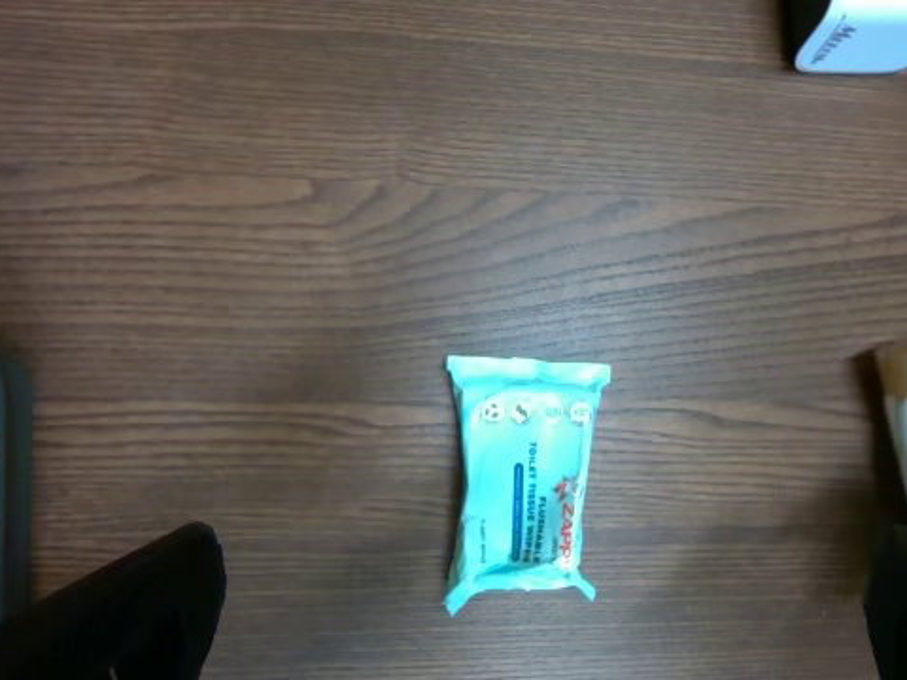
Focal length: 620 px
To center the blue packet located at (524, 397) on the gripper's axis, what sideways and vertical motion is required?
Left by 0.5cm, down by 9.4cm.
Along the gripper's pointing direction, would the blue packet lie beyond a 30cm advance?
No.
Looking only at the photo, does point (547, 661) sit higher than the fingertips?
No.
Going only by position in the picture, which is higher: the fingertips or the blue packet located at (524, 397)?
The blue packet located at (524, 397).
